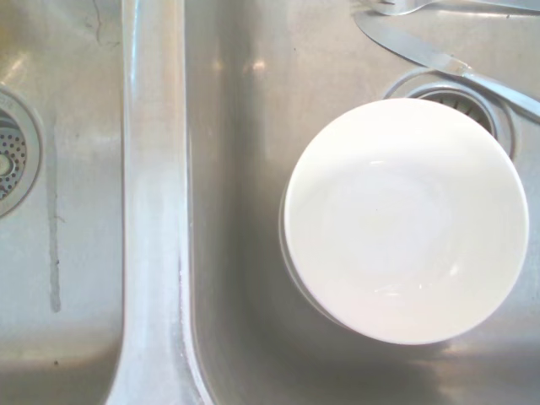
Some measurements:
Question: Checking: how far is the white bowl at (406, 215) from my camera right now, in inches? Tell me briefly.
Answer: From the lens, the white bowl at (406, 215) is about 12.8 in away.

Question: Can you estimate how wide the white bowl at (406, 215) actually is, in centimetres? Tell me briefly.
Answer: The true width of the white bowl at (406, 215) is 14.5 cm.

